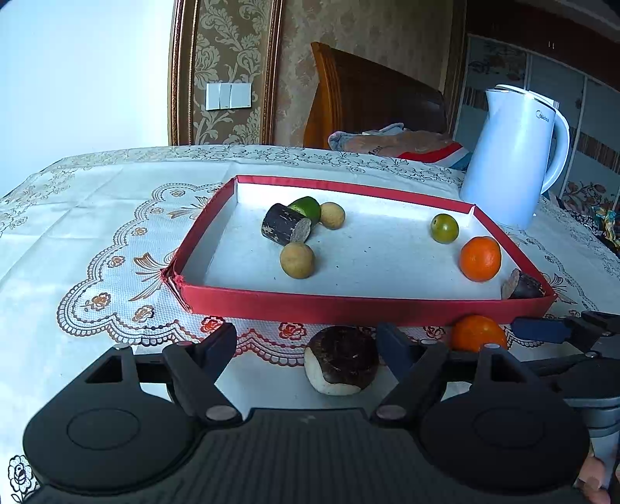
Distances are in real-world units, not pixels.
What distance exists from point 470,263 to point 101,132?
0.928 m

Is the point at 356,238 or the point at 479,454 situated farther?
the point at 356,238

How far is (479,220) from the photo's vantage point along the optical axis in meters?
0.330

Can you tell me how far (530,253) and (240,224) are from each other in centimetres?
38.9

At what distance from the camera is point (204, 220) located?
0.783 feet

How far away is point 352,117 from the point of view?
3.993ft

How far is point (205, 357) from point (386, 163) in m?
0.585

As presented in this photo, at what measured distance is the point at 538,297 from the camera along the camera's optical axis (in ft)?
0.657

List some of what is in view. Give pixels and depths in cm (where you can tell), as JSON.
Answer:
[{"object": "loose orange", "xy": [479, 333], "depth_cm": 15.9}, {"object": "dark brown-and-white fruit", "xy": [341, 361], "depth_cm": 14.3}, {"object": "red tray", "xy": [349, 308], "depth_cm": 17.5}, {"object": "lace tablecloth", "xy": [97, 240]}, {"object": "white kettle", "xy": [512, 155], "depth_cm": 35.6}]

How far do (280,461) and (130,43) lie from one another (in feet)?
3.111

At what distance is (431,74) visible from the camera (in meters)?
1.960

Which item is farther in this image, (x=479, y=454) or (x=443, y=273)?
(x=443, y=273)

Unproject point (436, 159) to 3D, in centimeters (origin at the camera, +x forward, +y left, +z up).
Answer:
(131.9, -66.1, 49.9)

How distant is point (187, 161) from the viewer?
0.456 m

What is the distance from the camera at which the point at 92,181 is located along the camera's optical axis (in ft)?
1.239

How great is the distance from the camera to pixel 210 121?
826 mm

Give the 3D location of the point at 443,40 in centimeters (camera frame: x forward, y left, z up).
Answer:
(188.0, -126.3, 199.9)
